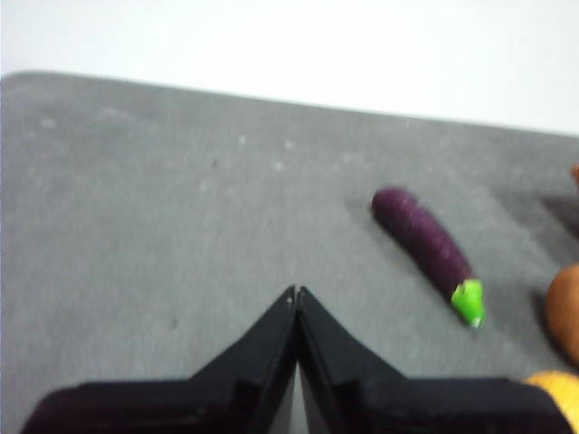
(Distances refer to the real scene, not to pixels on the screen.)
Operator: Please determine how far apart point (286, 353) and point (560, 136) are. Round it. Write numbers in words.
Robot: Ninety centimetres.
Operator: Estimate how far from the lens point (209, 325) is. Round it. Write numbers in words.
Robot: Twenty-eight centimetres.
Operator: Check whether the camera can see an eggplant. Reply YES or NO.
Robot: YES.
